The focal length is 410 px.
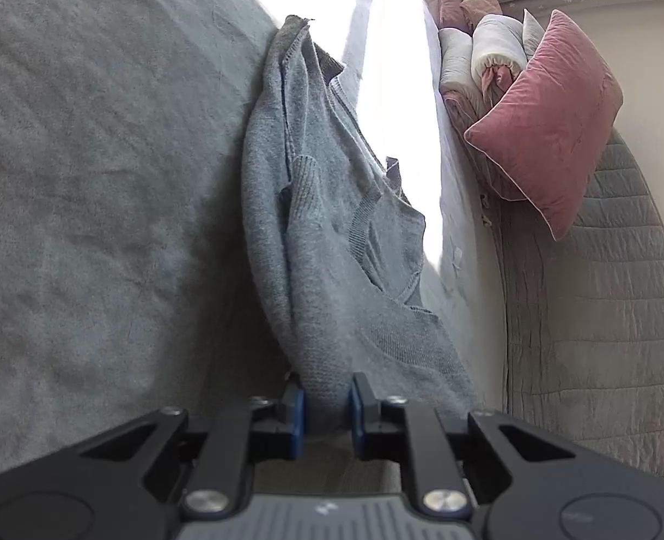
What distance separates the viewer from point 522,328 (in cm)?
106.5

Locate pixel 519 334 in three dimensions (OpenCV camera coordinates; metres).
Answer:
(0.533, 0.177, 1.059)

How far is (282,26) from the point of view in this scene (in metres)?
0.304

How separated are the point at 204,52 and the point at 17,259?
178 mm

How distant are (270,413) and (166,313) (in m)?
0.102

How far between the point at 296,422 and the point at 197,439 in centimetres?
2.6

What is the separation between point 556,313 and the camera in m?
1.044

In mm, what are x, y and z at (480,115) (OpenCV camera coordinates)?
(420, -437, 1042)

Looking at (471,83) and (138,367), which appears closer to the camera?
(138,367)

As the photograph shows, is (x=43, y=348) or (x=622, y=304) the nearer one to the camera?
(x=43, y=348)

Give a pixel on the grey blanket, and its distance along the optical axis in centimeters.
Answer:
(58,174), 13.7 centimeters

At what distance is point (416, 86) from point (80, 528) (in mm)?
843

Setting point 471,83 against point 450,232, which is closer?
point 450,232

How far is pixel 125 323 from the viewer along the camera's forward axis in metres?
0.159

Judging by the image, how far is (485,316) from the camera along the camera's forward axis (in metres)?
0.884

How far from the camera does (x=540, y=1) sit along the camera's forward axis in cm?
183.0

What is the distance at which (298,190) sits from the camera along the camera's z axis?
21.3 cm

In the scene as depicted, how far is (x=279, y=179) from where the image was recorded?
22.9cm
